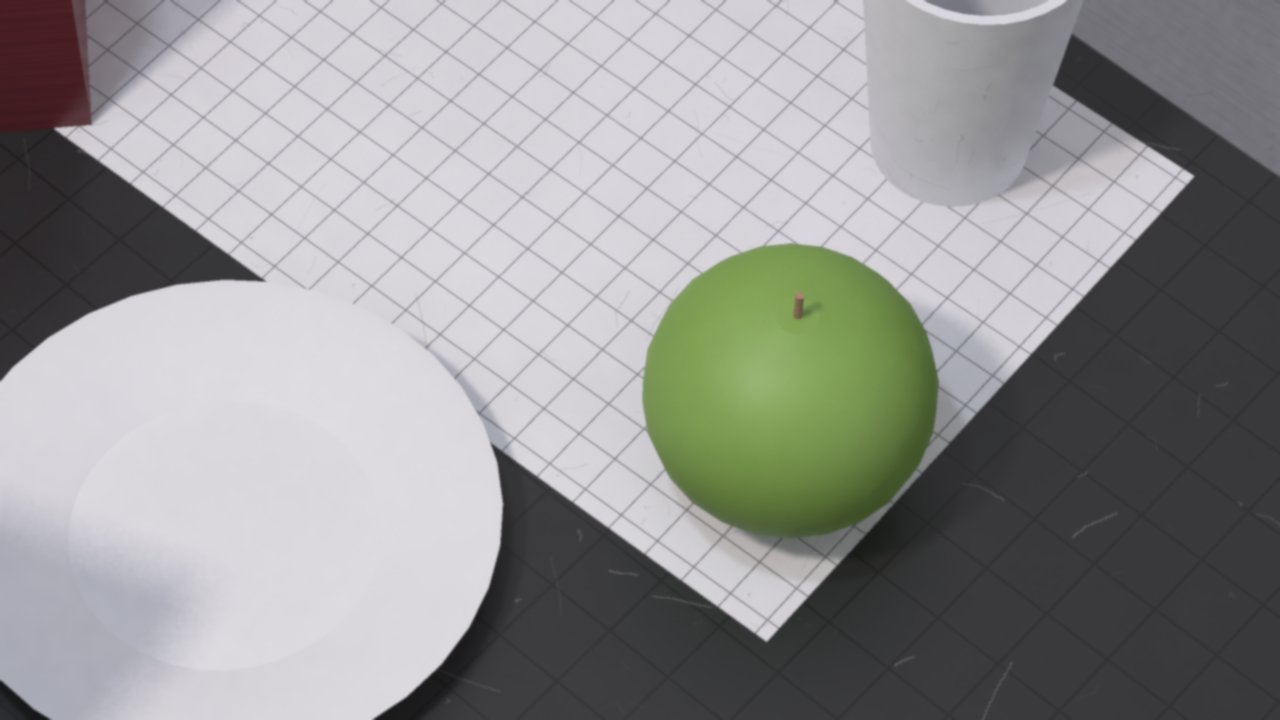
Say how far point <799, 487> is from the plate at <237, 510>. 166 millimeters
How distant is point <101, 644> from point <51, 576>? 27 millimeters
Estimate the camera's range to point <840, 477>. 1085 millimeters
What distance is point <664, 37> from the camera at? 1233 millimeters
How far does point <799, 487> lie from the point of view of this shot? 1085 millimeters
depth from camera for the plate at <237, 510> 1132 millimeters
